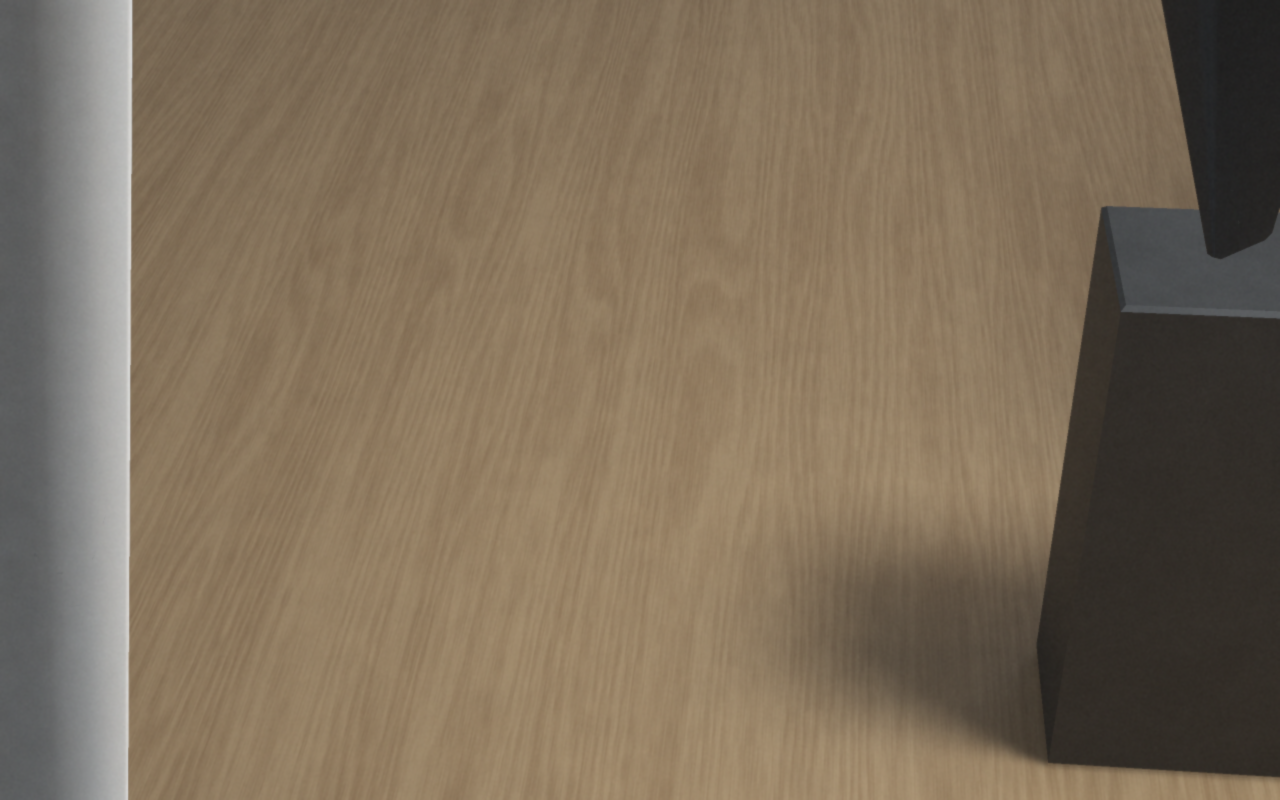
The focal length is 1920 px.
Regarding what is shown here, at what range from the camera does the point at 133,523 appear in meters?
2.144

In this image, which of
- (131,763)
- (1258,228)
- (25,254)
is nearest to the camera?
(25,254)

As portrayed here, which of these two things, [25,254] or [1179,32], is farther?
[1179,32]

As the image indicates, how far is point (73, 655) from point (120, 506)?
0.026m

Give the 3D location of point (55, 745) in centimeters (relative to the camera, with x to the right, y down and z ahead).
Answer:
(-9.8, 5.8, 32.2)

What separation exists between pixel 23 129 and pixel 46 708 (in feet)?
0.348

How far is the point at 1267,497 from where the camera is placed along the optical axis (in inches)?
63.79

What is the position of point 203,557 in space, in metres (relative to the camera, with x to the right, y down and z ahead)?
(-0.476, 0.172, 2.095)

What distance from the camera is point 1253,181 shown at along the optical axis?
0.391 meters

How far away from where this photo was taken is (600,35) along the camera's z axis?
10.283 feet

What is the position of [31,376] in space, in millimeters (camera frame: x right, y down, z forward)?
(-88, -3, 278)

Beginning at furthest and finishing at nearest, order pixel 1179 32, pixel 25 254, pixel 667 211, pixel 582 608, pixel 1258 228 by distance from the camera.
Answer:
pixel 667 211 > pixel 582 608 > pixel 1258 228 > pixel 1179 32 > pixel 25 254

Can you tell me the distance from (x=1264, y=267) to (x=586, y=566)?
0.814m

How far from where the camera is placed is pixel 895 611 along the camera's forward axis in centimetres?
201.1

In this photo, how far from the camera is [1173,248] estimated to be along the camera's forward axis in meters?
1.594

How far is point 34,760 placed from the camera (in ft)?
1.049

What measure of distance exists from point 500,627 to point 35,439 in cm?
173.1

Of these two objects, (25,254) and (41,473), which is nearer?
(25,254)

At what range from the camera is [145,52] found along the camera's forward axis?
3106 millimetres

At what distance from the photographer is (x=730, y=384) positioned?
2343mm

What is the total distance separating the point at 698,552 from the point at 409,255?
724mm

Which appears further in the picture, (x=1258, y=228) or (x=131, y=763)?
(x=131, y=763)

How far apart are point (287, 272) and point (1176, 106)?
4.453 ft
